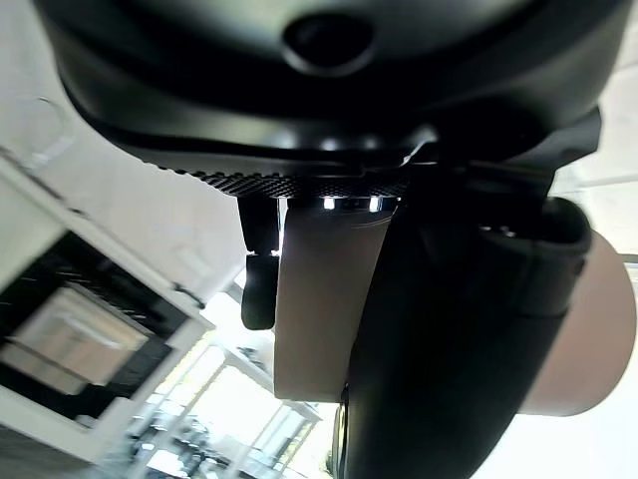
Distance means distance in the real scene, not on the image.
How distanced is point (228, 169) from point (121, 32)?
0.028 meters

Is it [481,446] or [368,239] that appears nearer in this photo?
[481,446]

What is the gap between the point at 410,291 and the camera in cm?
6.1

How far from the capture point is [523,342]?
0.057 metres

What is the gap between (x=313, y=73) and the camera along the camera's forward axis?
0.045 metres

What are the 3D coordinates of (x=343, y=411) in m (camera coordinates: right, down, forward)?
(0.003, 0.049, 0.092)

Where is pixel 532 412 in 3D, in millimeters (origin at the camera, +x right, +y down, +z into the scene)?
(66, 53, 100)

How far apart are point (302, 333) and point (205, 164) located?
6.1 centimetres

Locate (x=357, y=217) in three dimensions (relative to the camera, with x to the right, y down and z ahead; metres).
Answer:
(0.008, -0.011, 0.101)

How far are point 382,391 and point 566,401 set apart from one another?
0.235 ft

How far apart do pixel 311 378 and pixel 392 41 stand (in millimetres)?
94

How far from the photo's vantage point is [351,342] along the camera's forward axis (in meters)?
0.094

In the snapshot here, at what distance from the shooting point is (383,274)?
0.069 m

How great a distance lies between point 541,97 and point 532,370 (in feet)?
0.163

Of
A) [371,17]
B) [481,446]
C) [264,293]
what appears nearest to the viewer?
[371,17]

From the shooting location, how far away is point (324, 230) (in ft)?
0.334

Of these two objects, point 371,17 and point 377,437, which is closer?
point 371,17

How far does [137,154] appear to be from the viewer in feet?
0.189

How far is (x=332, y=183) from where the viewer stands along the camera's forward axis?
0.077 meters

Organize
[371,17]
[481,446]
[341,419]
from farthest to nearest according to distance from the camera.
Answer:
[341,419]
[481,446]
[371,17]

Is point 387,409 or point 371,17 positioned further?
point 387,409

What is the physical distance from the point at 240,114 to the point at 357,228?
5.7 centimetres

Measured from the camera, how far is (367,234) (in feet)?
0.321
